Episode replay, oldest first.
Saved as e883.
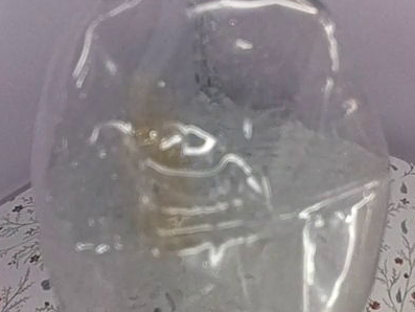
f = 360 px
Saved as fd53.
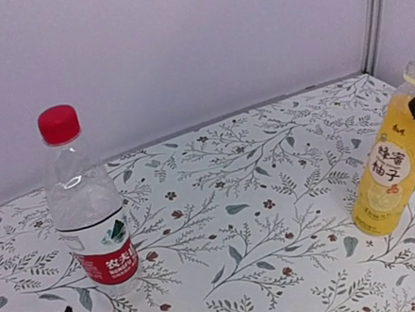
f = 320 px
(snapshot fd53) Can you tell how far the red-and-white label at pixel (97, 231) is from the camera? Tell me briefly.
Around 10.6 inches.

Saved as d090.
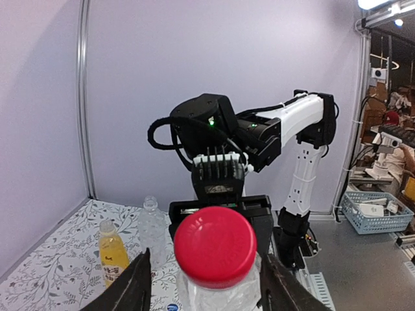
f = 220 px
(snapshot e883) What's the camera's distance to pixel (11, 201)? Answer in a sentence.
I'd say 21.3 inches.

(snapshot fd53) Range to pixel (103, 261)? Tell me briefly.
Depth: 11.4 inches.

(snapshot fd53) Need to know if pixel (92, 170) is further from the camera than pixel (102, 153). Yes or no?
no

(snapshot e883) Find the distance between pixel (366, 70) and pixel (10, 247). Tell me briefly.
Approximately 26.1 inches.

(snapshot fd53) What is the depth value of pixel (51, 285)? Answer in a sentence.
That's 14.0 inches.

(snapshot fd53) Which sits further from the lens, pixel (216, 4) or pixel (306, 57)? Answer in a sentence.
Pixel (306, 57) is more distant.

